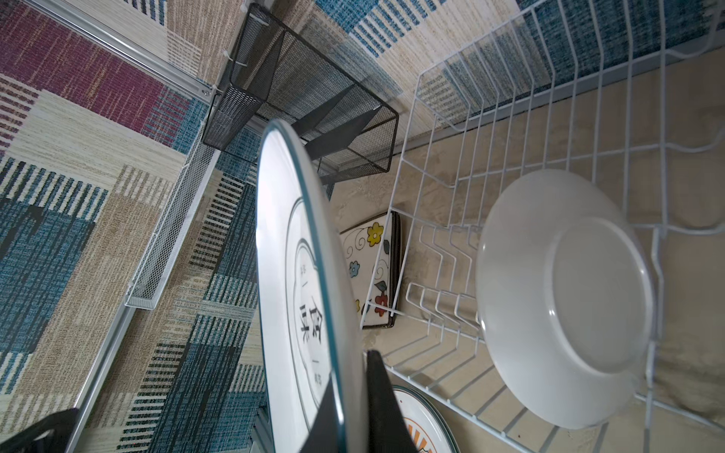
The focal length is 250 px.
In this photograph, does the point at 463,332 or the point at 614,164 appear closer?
the point at 614,164

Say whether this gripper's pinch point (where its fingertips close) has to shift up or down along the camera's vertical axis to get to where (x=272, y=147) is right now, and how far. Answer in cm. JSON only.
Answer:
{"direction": "up", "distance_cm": 9.4}

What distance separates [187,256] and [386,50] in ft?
2.14

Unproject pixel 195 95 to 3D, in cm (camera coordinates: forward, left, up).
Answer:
(66.9, 42.8, 31.5)

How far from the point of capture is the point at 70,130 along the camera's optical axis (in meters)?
0.54

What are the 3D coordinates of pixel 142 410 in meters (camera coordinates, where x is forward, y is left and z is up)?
(0.610, 0.518, -0.417)

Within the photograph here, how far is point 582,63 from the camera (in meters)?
0.36

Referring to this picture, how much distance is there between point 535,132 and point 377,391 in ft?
1.46

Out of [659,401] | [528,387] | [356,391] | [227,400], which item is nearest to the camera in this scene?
[356,391]

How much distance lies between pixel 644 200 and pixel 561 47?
0.724 ft

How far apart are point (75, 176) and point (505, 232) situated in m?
0.81

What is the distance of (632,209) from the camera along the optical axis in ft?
0.91

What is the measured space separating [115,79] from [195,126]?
0.17 m

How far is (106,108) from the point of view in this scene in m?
0.57

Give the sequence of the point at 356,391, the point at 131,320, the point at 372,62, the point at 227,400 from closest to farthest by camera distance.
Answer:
the point at 356,391 → the point at 372,62 → the point at 131,320 → the point at 227,400

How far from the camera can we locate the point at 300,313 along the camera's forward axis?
174 millimetres

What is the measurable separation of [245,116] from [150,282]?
0.42 meters

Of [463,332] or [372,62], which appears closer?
[463,332]

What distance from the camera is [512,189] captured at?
0.21 metres

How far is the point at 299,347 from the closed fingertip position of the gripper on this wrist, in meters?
0.10

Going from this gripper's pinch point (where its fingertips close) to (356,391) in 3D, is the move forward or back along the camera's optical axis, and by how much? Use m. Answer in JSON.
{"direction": "back", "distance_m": 0.032}

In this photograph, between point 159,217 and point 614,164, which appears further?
point 159,217

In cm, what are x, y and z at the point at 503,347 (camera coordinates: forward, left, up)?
(19.1, -10.8, -8.6)

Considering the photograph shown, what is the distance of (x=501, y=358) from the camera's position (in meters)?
0.19

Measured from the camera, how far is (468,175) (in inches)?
17.94

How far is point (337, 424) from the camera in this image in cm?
6.3

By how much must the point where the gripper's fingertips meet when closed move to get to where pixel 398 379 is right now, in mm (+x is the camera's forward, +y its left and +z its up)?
(341, -68, -198)
